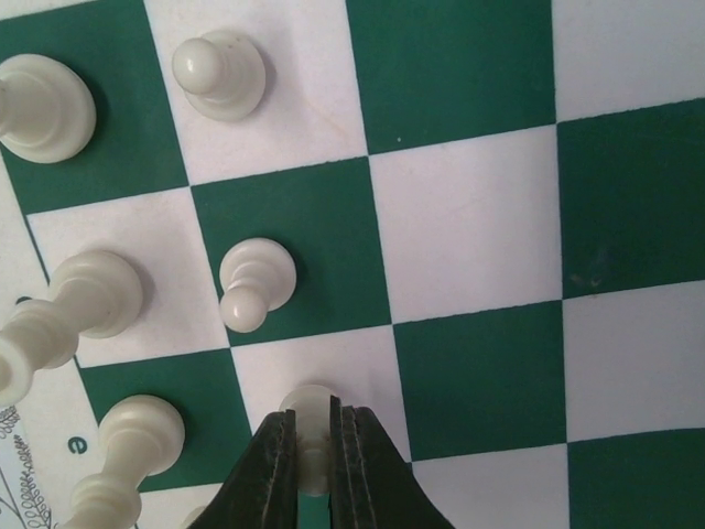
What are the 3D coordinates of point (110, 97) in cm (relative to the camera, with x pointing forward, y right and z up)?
(9.0, -4.8, 3.3)

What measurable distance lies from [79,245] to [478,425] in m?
0.100

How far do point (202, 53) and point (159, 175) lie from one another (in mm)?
33

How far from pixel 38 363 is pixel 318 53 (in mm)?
73

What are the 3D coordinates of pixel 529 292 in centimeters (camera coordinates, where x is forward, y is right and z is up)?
(10.5, 3.8, -0.6)

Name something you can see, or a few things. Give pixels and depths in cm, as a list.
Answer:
- cream-white pawn (313, 399): 10.6 cm

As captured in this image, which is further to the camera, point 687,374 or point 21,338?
point 687,374

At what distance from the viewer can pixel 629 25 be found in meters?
0.091

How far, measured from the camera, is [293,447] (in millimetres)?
83

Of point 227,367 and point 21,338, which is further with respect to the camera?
point 227,367

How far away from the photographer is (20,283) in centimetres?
9.9

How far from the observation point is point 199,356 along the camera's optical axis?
4.18 inches

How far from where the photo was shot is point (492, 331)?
0.353 feet

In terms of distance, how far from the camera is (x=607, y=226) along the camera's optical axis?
102mm

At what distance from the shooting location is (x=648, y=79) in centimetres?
9.4

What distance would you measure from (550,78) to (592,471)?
92 millimetres

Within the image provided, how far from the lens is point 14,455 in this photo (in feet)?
0.373

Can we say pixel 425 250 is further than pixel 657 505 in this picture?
No
